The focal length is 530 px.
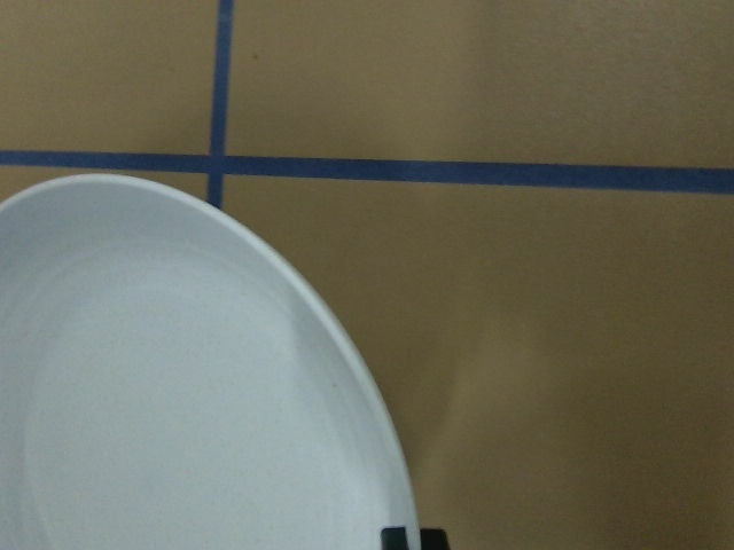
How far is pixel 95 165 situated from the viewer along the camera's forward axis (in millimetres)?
322

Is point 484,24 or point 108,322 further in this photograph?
point 484,24

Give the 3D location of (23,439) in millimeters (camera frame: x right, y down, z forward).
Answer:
(-138, 67, 211)

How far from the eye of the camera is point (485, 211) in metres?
0.243

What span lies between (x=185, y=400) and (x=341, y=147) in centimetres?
14.4

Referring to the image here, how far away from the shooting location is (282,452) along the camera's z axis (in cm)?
17.9

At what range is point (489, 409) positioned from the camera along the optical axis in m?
0.244

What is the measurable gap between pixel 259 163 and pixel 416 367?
134 mm

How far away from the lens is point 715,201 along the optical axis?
0.697 ft

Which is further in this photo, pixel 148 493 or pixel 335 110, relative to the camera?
pixel 335 110

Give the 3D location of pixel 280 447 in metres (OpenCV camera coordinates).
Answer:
(-0.030, 0.059, 0.180)

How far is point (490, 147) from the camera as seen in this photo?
0.241 meters

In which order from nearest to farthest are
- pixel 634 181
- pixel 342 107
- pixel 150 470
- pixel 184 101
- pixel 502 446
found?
1. pixel 150 470
2. pixel 634 181
3. pixel 502 446
4. pixel 342 107
5. pixel 184 101

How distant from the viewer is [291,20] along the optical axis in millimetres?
273

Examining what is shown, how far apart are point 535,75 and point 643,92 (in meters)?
0.045

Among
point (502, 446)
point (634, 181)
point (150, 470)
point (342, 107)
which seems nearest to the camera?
point (150, 470)

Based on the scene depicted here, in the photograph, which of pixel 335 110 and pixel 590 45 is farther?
pixel 335 110

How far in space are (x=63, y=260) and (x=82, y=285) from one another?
0.011 meters

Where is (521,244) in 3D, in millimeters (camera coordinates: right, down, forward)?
(69, -13, 238)

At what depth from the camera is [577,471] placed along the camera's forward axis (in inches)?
9.13

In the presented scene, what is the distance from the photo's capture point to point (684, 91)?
21.4 centimetres

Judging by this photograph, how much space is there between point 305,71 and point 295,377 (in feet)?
0.544

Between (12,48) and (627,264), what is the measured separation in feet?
1.276
